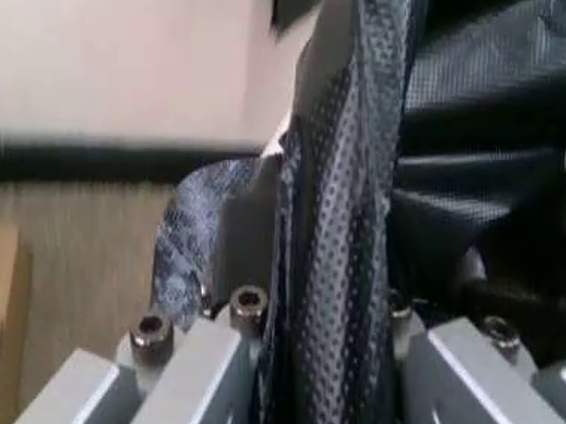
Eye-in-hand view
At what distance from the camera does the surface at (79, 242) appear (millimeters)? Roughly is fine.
Measured from the camera, the surface at (79, 242) is 477 millimeters away.
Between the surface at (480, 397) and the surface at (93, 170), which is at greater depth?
Looking at the surface at (480, 397) and the surface at (93, 170), the one further back is the surface at (93, 170).
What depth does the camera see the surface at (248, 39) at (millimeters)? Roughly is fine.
Along the camera's viewing axis, the surface at (248, 39) is 403 millimeters out.
